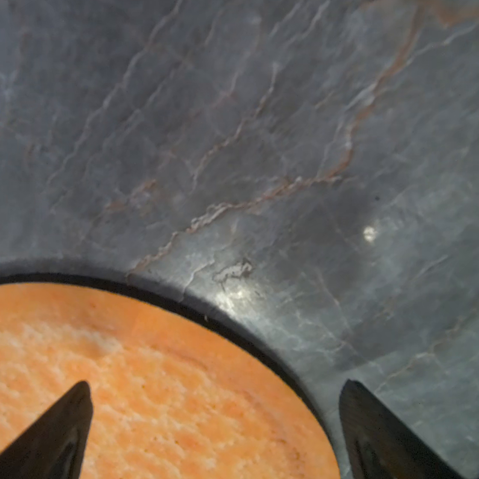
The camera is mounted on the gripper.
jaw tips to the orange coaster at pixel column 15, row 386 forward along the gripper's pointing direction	0.02 m
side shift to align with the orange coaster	left 0.08 m
